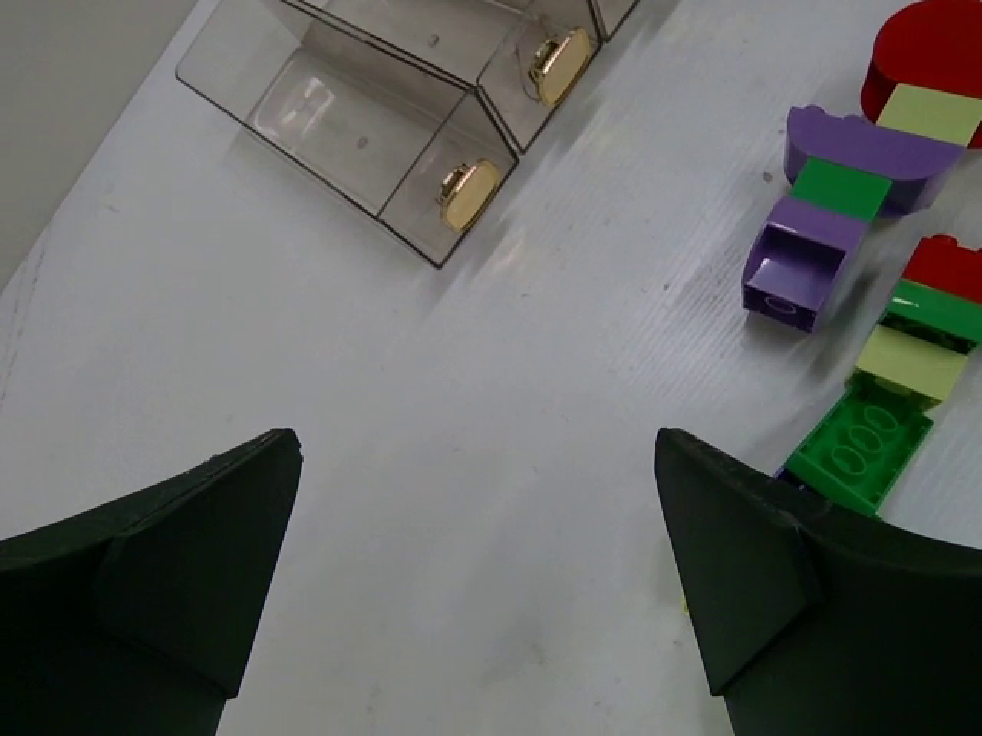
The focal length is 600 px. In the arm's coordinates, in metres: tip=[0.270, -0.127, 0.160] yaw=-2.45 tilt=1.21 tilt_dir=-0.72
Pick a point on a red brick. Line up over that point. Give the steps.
Red brick: at (929, 46)
Going straight down, the gripper lands at: (609, 493)
Gap right in the image ≈ 0.145 m
Gap up in the image ≈ 0.159 m
Image right, in the arm's axes = (cos(yaw), sin(yaw)) = (cos(-2.45), sin(-2.45)) = (-0.770, -0.638)
Image up, in the arm's axes = (-sin(yaw), cos(yaw)) = (0.638, -0.770)
Move = gap right × image right + gap up × image up = 0.145 × (-0.770, -0.638) + 0.159 × (0.638, -0.770) = (-0.010, -0.215) m
Goal = tip + move = (0.270, -0.127) + (-0.010, -0.215) = (0.260, -0.342) m
Distance to move = √((-0.010)² + (-0.215)²) = 0.215 m
Lined up before moving (within 0.02 m)? 0.215 ≥ 0.02, so no
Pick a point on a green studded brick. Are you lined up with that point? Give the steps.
Green studded brick: at (858, 448)
Going straight down, the gripper lands at: (609, 493)
Gap right in the image ≈ 0.101 m
Gap up in the image ≈ 0.010 m
Image right, in the arm's axes = (cos(yaw), sin(yaw)) = (cos(-2.45), sin(-2.45)) = (-0.770, -0.638)
Image up, in the arm's axes = (-sin(yaw), cos(yaw)) = (0.638, -0.770)
Move = gap right × image right + gap up × image up = 0.101 × (-0.770, -0.638) + 0.010 × (0.638, -0.770) = (-0.071, -0.072) m
Goal = tip + move = (0.270, -0.127) + (-0.071, -0.072) = (0.199, -0.199) m
Distance to move = √((-0.071)² + (-0.072)²) = 0.101 m
Lined up (within 0.02 m)? 0.101 ≥ 0.02, so no
